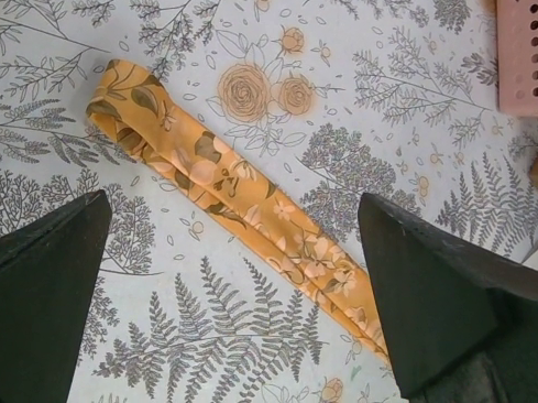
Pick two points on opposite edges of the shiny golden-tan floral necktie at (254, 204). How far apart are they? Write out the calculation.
Actual span ≈ 4.3 cm
Edges: (230, 231), (273, 184)
Span in pixels = sqrt((273 - 230)^2 + (231 - 184)^2) = 64 px
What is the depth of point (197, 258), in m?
0.295
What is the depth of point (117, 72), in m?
0.249
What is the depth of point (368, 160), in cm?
36.4
